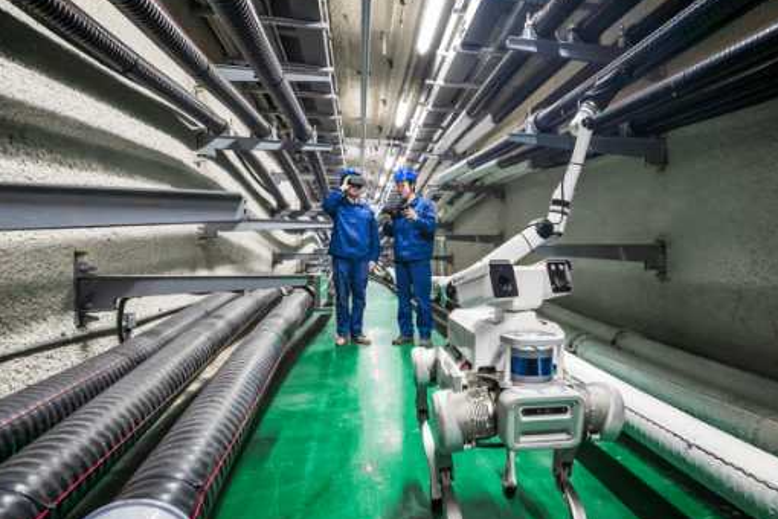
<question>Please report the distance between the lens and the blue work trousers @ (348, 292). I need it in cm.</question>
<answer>498.9 cm</answer>
